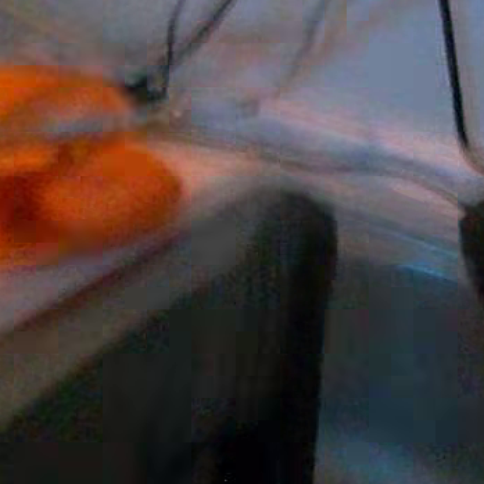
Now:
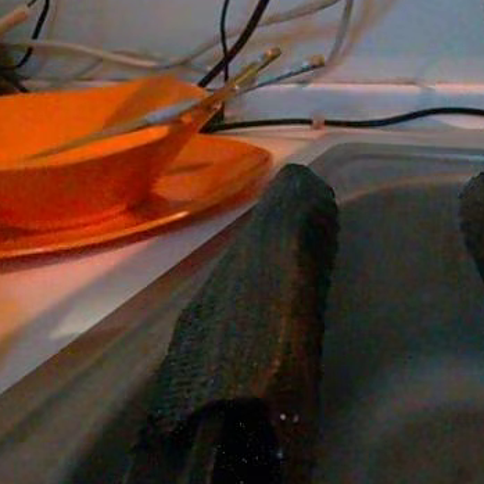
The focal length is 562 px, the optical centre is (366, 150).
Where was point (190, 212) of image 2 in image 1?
[67, 248]
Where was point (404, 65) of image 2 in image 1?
[355, 111]
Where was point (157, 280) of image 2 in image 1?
[0, 334]
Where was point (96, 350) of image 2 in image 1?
out of view
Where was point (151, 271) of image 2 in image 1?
out of view
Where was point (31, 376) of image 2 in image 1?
out of view
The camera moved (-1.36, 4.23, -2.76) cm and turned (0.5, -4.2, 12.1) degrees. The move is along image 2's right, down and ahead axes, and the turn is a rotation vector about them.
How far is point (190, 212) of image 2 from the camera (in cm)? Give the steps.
Match in image 1: (67, 248)
Lens distortion: small
Without the rotation = (67, 248) rotated by (-0.5, 4.2, -12.1) degrees = (144, 304)
Disparity in y = 304 − 212 = 92 px
Pixels from centre = 304 − 150 = 154 px
Depth = (focal length × move down − pixels from centre × move ahead) ÷ disparity = (562 × 4.23 − 154 × (-2.76)) ÷ 92 = (2377.26 − (-425.04)) ÷ 92 = 2802.3 ÷ 92 = 30.5 cm
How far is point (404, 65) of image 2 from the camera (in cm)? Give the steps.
Match in image 1: (355, 111)
Lens distortion: small
Without the rotation = (355, 111) rotated by (-0.5, 4.2, -12.1) degrees = (388, 115)
Disparity in y = 115 − 65 = 50 px
Pixels from centre = 115 − 150 = -35 px
Depth = (focal length × move down − pixels from centre × move ahead) ÷ disparity = (562 × 4.23 − (-35) × (-2.76)) ÷ 50 = (2377.26 − 96.6) ÷ 50 = 2280.66 ÷ 50 = 45.6 cm
